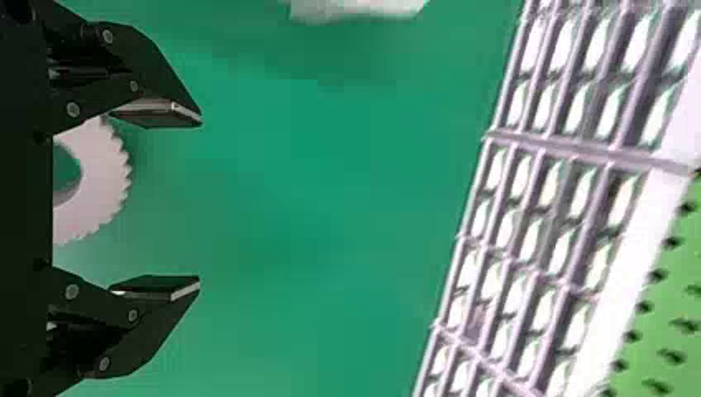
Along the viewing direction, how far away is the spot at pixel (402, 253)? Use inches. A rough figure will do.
about 21 inches
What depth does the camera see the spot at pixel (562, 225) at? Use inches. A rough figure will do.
about 18 inches
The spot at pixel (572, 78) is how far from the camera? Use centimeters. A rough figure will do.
about 45 centimeters
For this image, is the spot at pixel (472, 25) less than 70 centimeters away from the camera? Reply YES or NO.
YES
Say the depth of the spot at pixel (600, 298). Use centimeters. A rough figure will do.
about 42 centimeters
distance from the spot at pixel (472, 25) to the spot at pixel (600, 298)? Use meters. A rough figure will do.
about 0.38 meters
